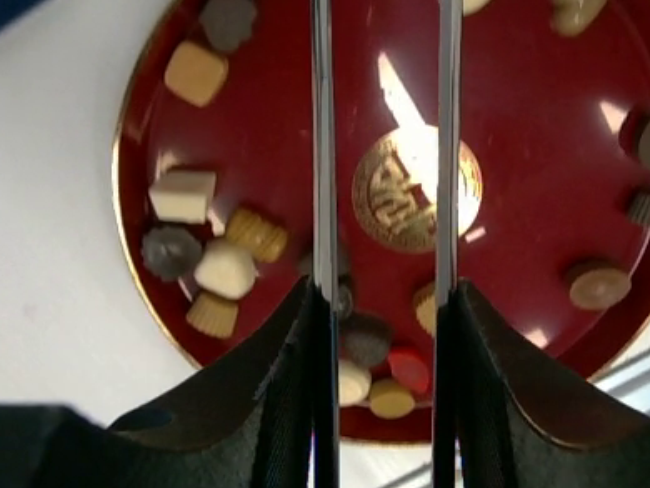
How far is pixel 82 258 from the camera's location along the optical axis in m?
0.37

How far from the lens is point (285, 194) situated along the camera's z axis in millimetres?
349

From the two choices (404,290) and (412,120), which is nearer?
(412,120)

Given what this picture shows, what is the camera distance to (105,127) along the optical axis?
1.116 feet

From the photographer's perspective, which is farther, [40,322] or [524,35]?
[40,322]

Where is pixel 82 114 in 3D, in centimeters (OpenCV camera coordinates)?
(-12.0, -6.5, 33.8)

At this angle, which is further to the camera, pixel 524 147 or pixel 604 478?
pixel 524 147

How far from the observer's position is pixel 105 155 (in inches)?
13.61

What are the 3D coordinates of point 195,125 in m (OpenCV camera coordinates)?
(-0.064, -0.060, 0.335)

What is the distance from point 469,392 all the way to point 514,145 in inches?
10.50

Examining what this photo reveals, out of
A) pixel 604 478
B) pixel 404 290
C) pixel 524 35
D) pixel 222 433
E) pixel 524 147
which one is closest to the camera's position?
pixel 604 478

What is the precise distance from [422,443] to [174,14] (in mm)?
272

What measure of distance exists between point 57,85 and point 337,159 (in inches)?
5.57

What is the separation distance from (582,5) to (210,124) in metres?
0.19

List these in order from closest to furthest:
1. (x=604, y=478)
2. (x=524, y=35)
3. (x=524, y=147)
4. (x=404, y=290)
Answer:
(x=604, y=478) < (x=524, y=35) < (x=524, y=147) < (x=404, y=290)

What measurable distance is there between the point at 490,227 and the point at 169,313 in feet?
0.59

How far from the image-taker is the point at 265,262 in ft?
1.19

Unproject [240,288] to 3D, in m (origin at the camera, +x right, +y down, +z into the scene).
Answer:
(-0.044, 0.024, 0.357)

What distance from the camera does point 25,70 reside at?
0.33 metres

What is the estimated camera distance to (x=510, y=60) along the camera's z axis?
32.0 cm

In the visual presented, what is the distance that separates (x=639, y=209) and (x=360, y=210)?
5.96 inches

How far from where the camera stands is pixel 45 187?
35.3 cm

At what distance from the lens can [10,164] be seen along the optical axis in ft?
1.14
